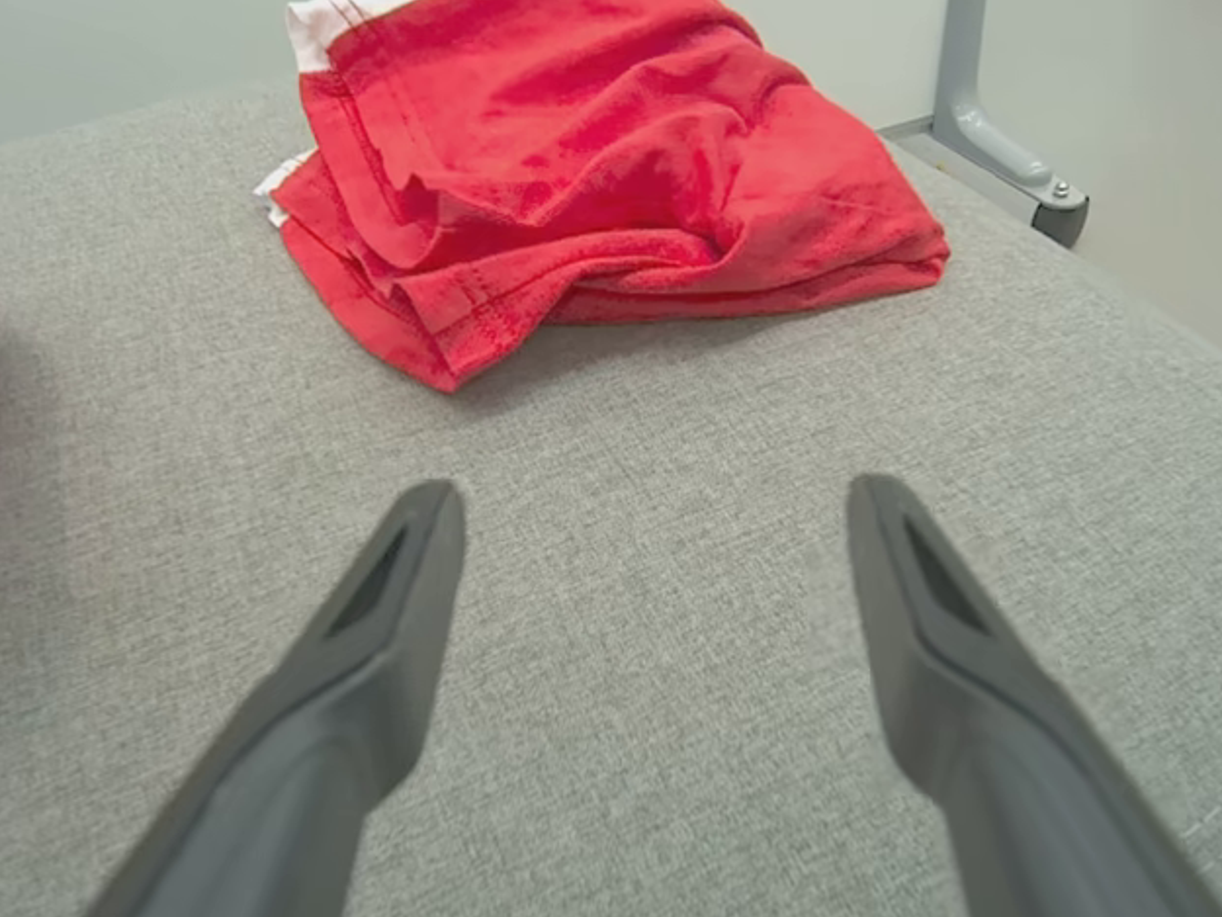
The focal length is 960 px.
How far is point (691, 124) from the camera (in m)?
0.270
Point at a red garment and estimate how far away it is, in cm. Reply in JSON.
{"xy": [589, 167], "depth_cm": 25.2}
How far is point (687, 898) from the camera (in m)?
0.171
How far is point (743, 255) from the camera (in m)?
0.244
